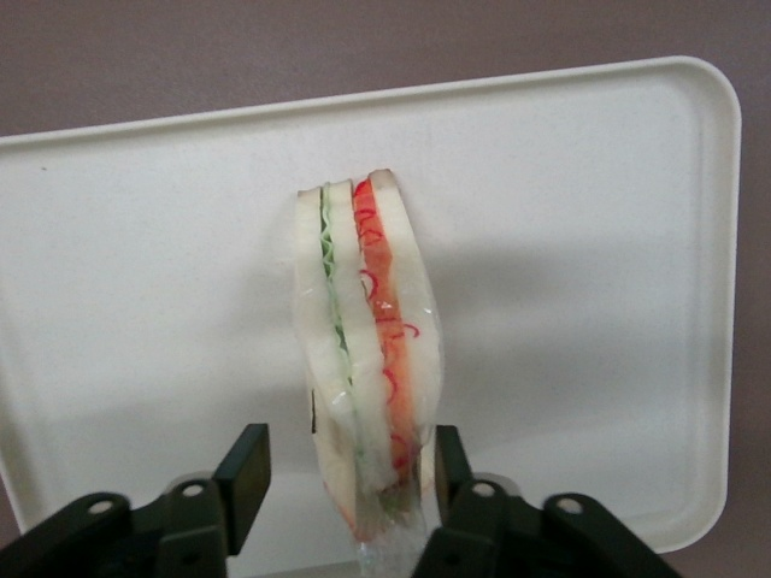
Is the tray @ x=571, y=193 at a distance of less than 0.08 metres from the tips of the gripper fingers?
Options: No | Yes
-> No
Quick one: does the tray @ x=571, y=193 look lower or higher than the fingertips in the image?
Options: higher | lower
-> higher
